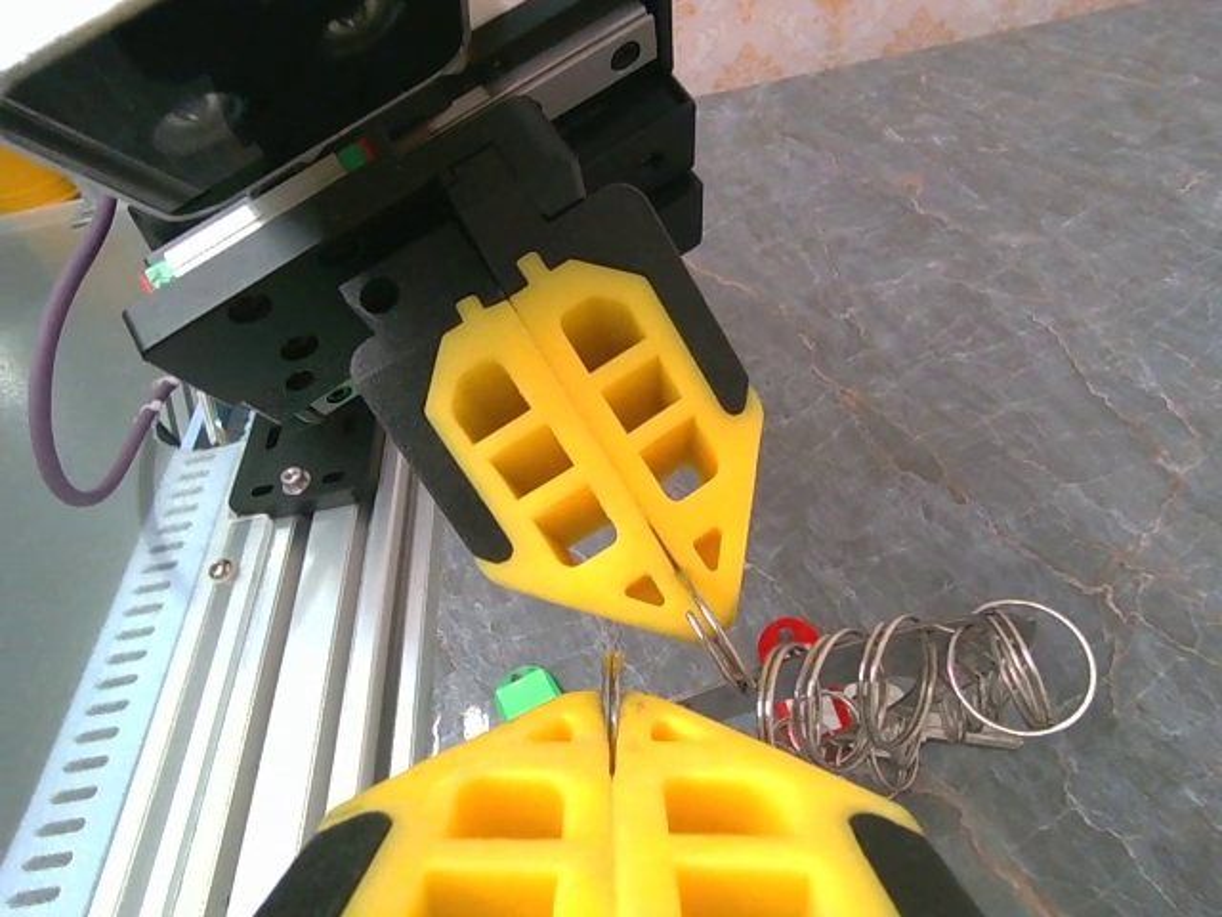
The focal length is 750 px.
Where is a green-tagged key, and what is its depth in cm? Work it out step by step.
Pixel: (527, 686)
Edge pixels: (494, 704), (551, 676)
Size in pixels = √((551 − 494)² + (704 − 676)²) = 64 px
Actual size ≈ 2.3 cm
Depth = focal length × actual size ÷ size in pixels = 750 × 2.3 ÷ 64 = 27.0 cm
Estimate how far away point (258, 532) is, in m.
0.343
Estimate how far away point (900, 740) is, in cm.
22.3
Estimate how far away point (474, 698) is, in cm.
27.1
